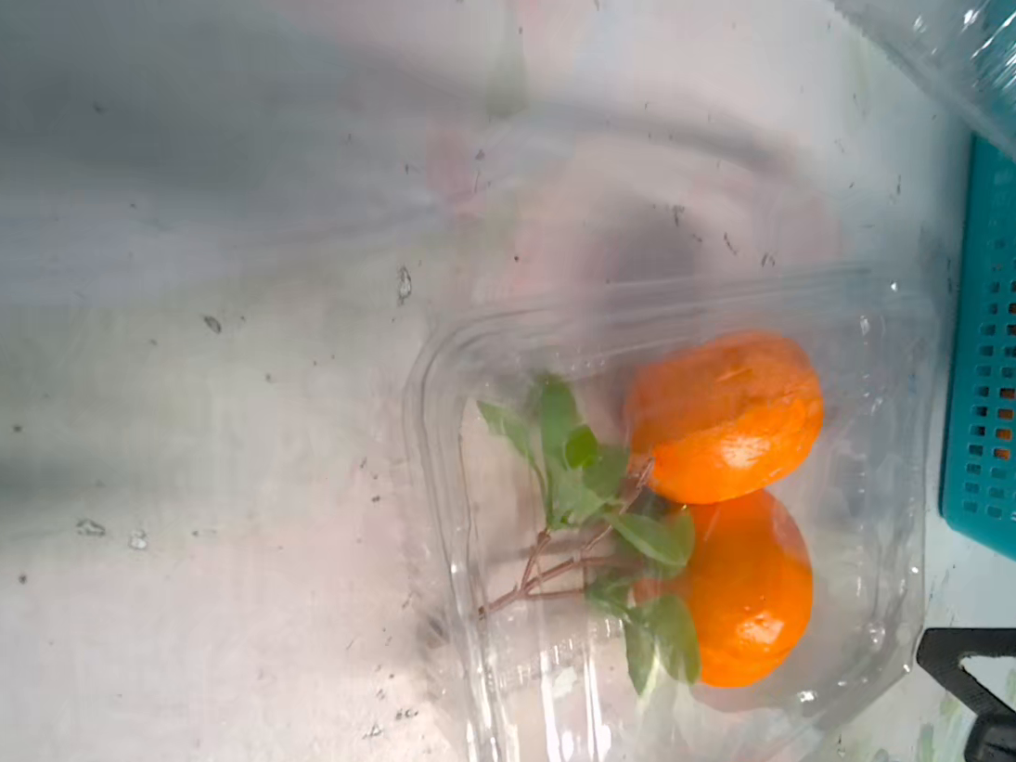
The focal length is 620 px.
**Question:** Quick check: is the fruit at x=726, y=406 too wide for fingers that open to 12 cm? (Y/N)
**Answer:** N.

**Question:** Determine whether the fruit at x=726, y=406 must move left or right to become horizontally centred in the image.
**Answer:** Left.

